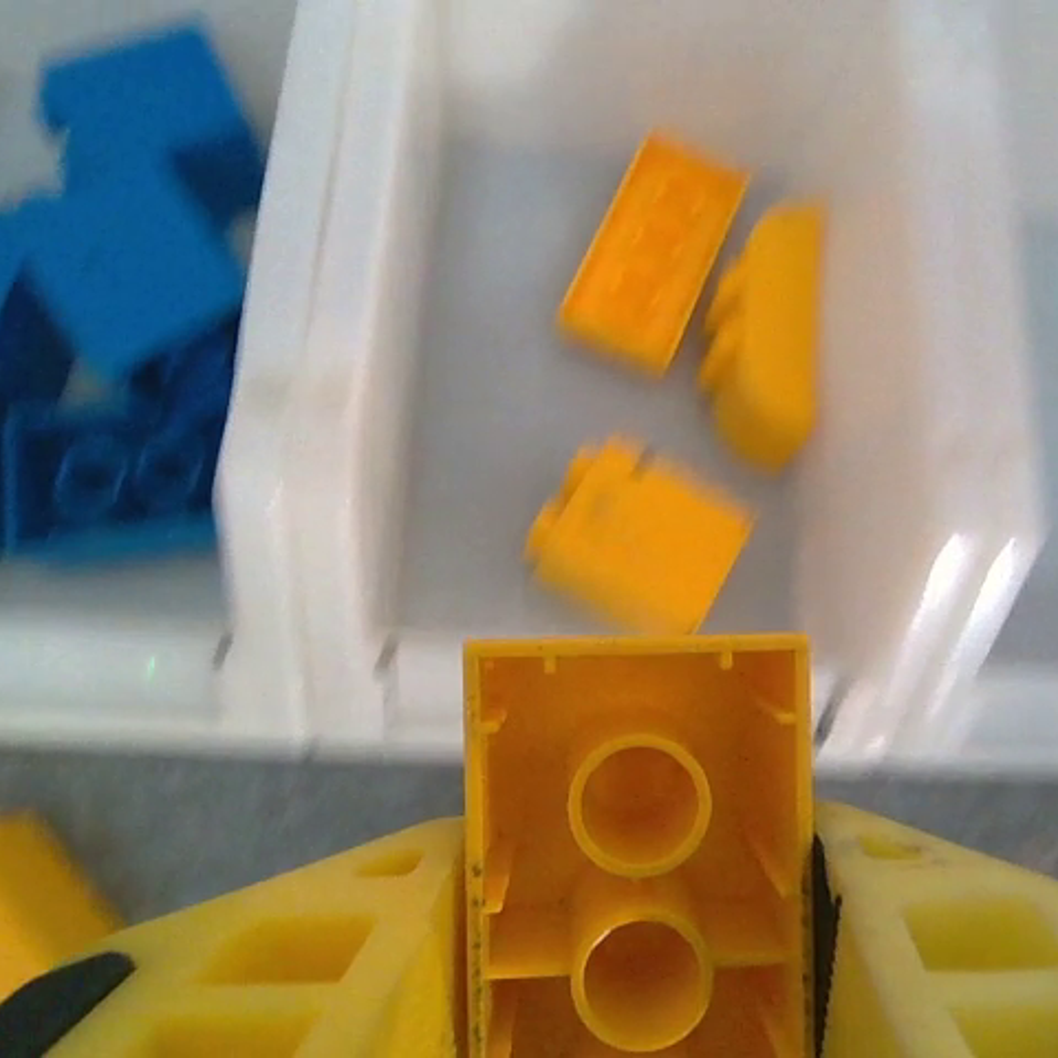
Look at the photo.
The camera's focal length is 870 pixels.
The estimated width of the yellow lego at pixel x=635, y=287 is 3.1 centimetres.
